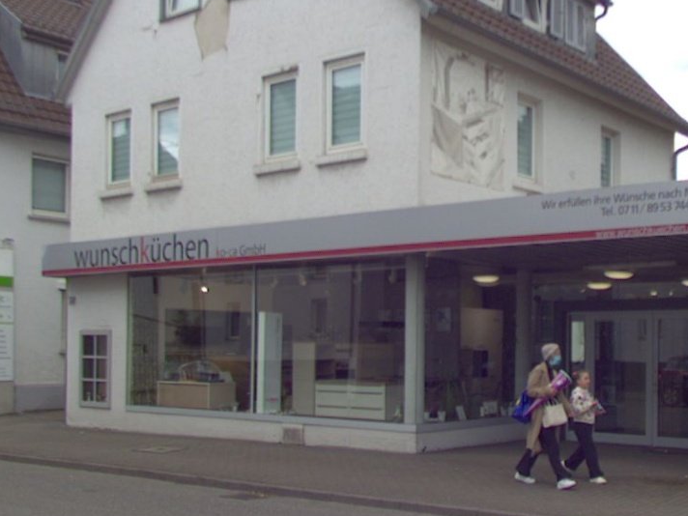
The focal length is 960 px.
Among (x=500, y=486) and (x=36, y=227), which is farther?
(x=36, y=227)

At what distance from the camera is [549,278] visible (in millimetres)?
20406

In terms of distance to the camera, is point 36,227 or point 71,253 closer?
point 71,253

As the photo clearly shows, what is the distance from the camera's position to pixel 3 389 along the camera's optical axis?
2264cm

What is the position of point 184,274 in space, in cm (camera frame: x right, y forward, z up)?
(-317, 1966, -35)

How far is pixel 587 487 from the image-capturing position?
10.2 m

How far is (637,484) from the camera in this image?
10.3 metres

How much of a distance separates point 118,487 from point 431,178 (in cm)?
616

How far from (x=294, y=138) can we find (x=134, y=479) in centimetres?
624

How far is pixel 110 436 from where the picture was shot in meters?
16.8

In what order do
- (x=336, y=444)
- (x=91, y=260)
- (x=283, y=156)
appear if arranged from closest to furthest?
(x=336, y=444) < (x=283, y=156) < (x=91, y=260)

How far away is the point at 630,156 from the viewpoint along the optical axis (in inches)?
755

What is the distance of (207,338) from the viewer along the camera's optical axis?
2167 centimetres

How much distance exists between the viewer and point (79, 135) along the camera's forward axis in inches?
792

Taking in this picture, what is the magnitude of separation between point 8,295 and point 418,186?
41.5 feet

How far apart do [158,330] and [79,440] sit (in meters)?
3.27

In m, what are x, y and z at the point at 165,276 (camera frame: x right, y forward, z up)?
(-3.47, 19.34, -0.39)

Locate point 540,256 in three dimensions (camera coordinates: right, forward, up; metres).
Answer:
(3.08, 14.92, 0.03)

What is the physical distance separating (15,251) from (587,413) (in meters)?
16.2

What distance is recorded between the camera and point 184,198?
17.8 metres

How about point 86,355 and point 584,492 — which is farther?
point 86,355

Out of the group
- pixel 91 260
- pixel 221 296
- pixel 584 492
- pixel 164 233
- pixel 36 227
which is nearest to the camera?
pixel 584 492

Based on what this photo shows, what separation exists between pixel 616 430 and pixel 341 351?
6.34 m
